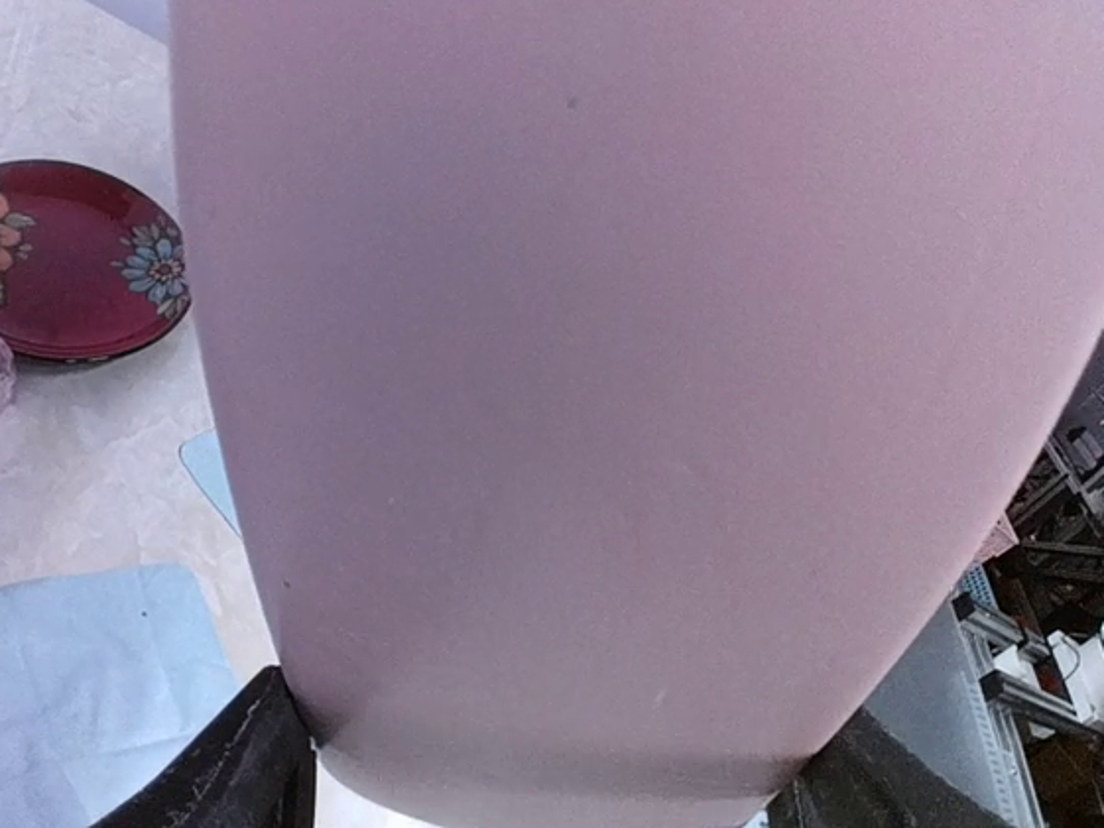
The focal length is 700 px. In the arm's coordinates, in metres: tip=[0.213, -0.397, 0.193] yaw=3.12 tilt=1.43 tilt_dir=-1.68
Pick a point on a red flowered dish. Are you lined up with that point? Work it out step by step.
Red flowered dish: pixel (63, 256)
Going straight down, the gripper lands: below the picture
Gap right in the picture: about -0.188 m
Gap up in the picture: about 0.241 m
Picture right, in the arm's axes = (cos(yaw), sin(yaw)) = (cos(3.12), sin(3.12)) = (-1.000, 0.022)
Picture up, in the arm's axes = (-sin(yaw), cos(yaw)) = (-0.022, -1.000)
Move = gap right * picture right + gap up * picture up = -0.188 * (-1.000, 0.022) + 0.241 * (-0.022, -1.000) = (0.183, -0.245) m
Goal = tip + move = (0.213, -0.397) + (0.183, -0.245) = (0.396, -0.642) m
Distance to move = sqrt(0.183^2 + (-0.245)^2) = 0.306 m
Lined up (within 0.02 m)? 0.306 >= 0.02, so no
